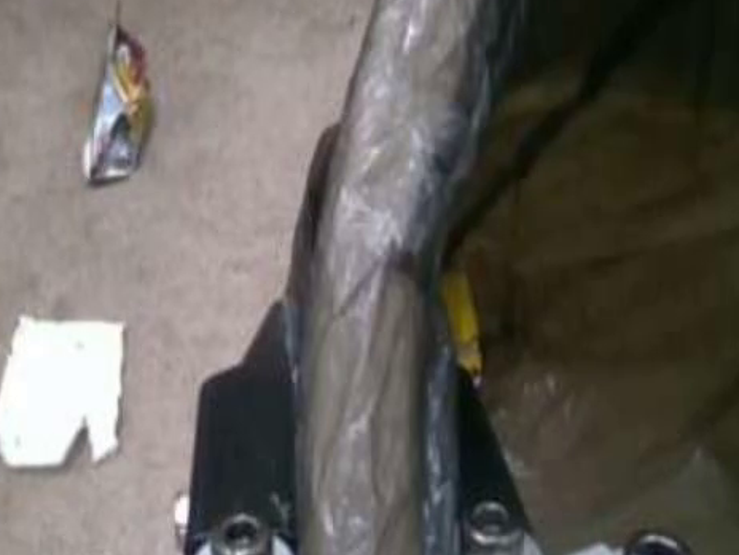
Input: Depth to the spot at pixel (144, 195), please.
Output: The spot at pixel (144, 195) sits about 80.8 centimeters away.
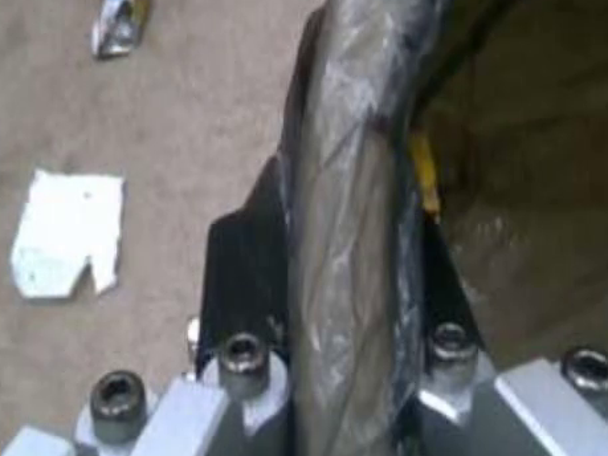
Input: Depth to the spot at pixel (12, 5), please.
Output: The spot at pixel (12, 5) sits about 84.3 centimeters away.
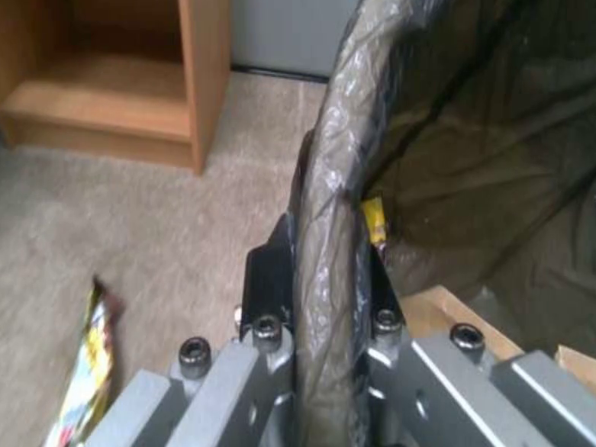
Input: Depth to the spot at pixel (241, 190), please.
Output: The spot at pixel (241, 190) sits about 72.6 centimeters away.
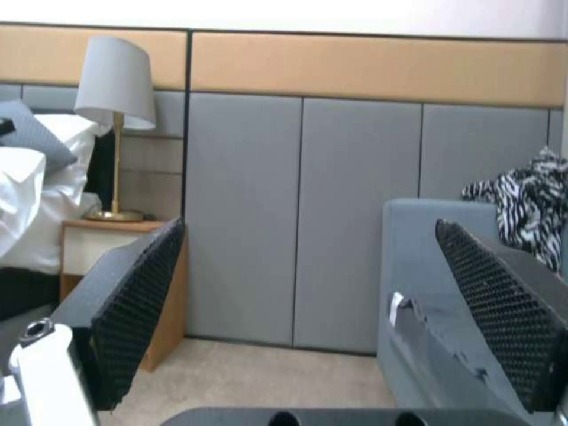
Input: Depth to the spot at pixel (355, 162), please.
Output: The spot at pixel (355, 162) sits about 135.6 centimeters away.
